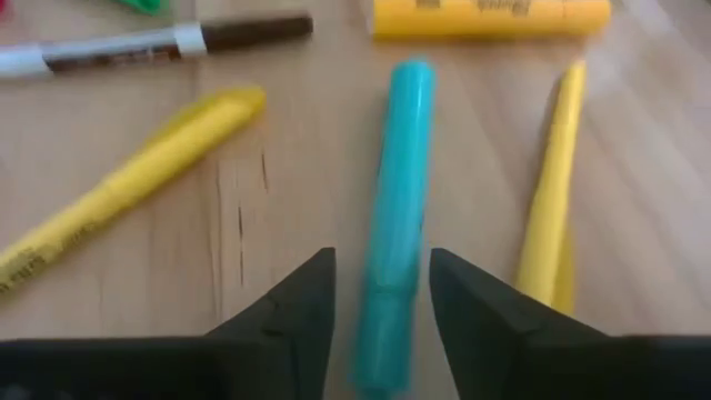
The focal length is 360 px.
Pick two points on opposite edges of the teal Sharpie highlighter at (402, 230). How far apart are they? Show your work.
Actual span ≈ 1.6 cm
Endpoints: (372, 227), (421, 232)
Span in pixels = √((421 - 372)² + (232 - 227)²) = 49 px
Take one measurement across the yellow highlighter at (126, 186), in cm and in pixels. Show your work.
Actual span ≈ 1.2 cm
Endpoints: (115, 171), (138, 201)
Span in pixels = √((138 - 115)² + (201 - 171)²) = 38 px
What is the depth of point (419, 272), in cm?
11.1
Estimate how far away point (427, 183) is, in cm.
13.7
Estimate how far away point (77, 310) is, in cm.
10.6
